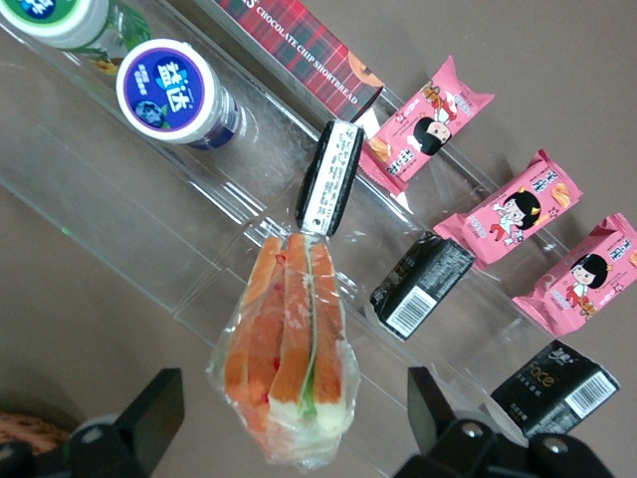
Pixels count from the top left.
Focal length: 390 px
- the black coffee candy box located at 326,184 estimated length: 7.3 centimetres
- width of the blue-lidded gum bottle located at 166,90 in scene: 5.2 centimetres
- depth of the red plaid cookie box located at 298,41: 26.3 centimetres
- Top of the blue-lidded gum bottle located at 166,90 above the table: 16.8 centimetres
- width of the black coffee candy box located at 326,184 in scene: 3.0 centimetres
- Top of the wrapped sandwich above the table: 25.5 centimetres
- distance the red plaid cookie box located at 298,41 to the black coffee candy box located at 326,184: 10.5 centimetres
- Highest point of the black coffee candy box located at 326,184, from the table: 14.2 centimetres
